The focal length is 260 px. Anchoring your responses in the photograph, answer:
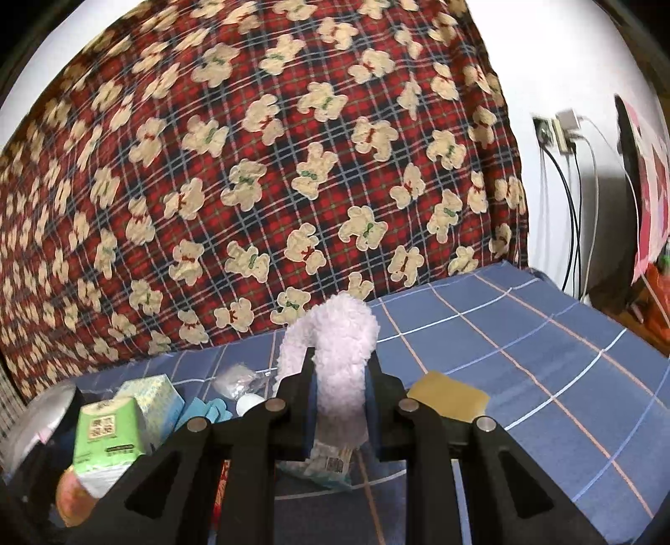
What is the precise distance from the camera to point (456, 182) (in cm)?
37.9

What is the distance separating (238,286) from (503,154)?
510 mm

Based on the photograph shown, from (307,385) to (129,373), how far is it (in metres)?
0.505

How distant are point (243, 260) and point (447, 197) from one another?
0.347m

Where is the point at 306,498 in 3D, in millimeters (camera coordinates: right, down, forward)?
(-24, 159, 147)

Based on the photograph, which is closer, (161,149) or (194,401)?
(194,401)

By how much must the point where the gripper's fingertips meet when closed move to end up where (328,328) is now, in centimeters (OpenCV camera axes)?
(-0.5, -1.9, -1.7)

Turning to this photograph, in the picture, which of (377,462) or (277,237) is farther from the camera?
(277,237)

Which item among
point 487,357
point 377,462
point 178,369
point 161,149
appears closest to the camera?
point 377,462

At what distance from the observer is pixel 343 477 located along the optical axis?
145mm

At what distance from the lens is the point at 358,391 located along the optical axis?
0.096 m

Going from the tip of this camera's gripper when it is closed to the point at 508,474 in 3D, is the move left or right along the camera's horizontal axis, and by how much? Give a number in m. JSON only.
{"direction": "right", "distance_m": 0.046}

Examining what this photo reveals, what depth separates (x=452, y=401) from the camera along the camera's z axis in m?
0.159

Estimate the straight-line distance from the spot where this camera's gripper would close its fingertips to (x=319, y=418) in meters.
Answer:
0.037

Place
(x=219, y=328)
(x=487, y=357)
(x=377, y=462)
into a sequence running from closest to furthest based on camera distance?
(x=377, y=462)
(x=487, y=357)
(x=219, y=328)

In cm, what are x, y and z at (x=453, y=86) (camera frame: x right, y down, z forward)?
(20.6, -36.1, 31.7)

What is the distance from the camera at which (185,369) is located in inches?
13.83

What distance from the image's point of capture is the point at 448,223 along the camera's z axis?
1.319 ft

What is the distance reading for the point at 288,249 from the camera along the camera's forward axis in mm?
387

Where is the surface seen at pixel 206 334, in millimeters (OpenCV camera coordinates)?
(-236, 81, 413)

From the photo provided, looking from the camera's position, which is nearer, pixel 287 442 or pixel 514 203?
pixel 287 442

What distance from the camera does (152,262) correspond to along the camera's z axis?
1.101 ft

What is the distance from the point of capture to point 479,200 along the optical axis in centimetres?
39.7

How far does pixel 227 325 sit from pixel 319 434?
0.366 metres

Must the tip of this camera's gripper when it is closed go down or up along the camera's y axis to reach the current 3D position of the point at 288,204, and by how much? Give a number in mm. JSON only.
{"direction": "up", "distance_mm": 161}

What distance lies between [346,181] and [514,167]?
31.4 cm

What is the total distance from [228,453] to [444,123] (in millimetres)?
483
